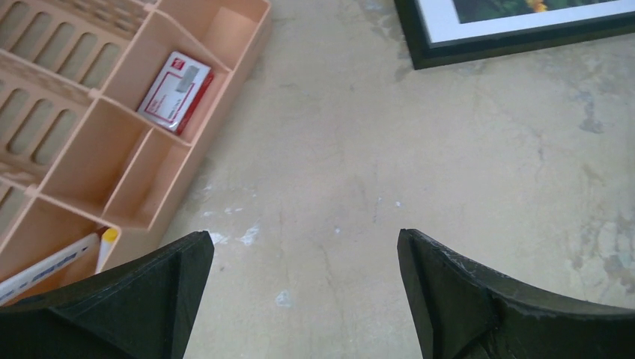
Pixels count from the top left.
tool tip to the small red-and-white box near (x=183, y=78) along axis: 18.3 cm
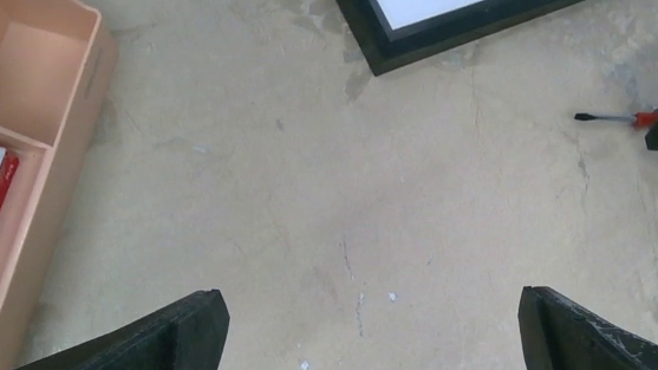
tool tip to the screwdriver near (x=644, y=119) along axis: 25.4 cm
